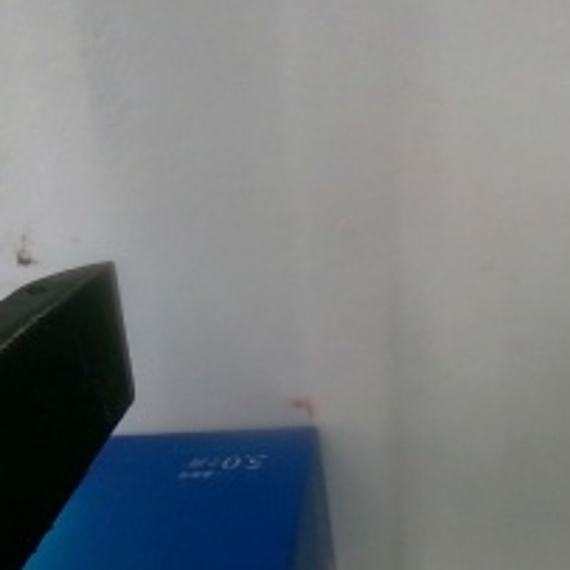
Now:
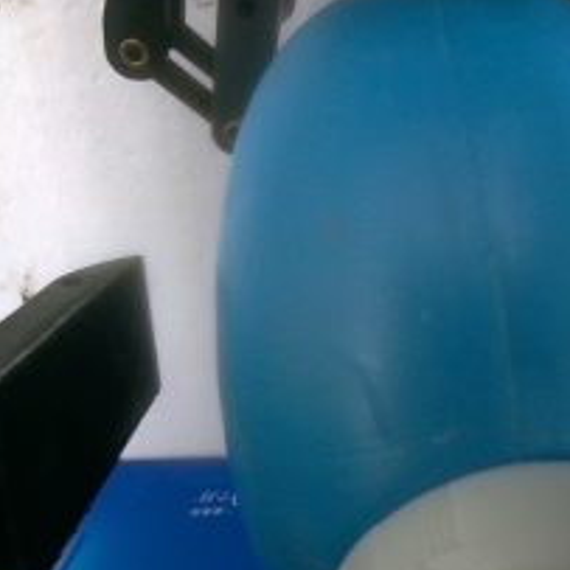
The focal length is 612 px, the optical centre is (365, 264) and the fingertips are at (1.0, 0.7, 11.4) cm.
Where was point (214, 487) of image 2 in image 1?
[204, 454]
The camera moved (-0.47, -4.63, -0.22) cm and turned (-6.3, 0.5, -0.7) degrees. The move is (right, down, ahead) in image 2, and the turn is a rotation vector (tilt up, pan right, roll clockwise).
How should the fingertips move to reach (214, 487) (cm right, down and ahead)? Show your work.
In image 1: (204, 454)
Lens distortion: small
Corrected for the turn = (204, 454) rotated by (6.3, -0.5, 0.7) degrees = (201, 381)
Parallax in y = 381 - 487 = -106 px
Pixels from centre = 381 - 264 = 117 px
Depth = (focal length · move down - pixels from centre · move ahead) / parallax = (612 · (-4.63) - 117 · (-0.22)) / (-106) = (-2833.56 - (-25.74)) / (-106) = -2807.82 / (-106) = 26.5 cm
Right of the camera = (x - centre x) · depth / focal length = (214 - 365) · 26.5 / 612 = -6.5 cm
Down from the camera = (y - centre y) · depth / focal length = (487 - 264) · 26.5 / 612 = 9.7 cm
From the fingertips = (right, down, depth) - fingertips = (-6.5, 9.7, 26.5) - (1.0, 0.7, 11.4) = (-7.5, 9.0, 15.1) cm
Is that point where the fingertips would close? no
